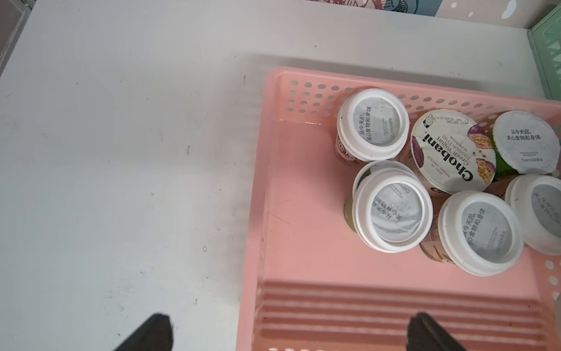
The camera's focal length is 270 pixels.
Could you estimate how far the white table @ (94, 142) is from the camera? Roughly is fine. Spell it out.
=> Thirty-three centimetres
what depth is pixel (173, 171) at
Roughly is fine. Spell it out.
=> Thirty-two centimetres
Pixel (466, 267) vs pixel (145, 187), which is nearer the lens?
=> Pixel (466, 267)
Find the depth of pixel (171, 82). Roughly is fine. Spell it out.
=> Thirty-six centimetres
Pixel (416, 201) is how far from the camera? Roughly is fine. Spell it out.
=> Twenty-four centimetres
Find the distance between pixel (174, 175) and the camera. Roughly is fine. Spell it out.
=> Thirty-two centimetres
I need to know: is pixel (223, 113) over 70 centimetres from the camera? Answer yes or no.
=> No
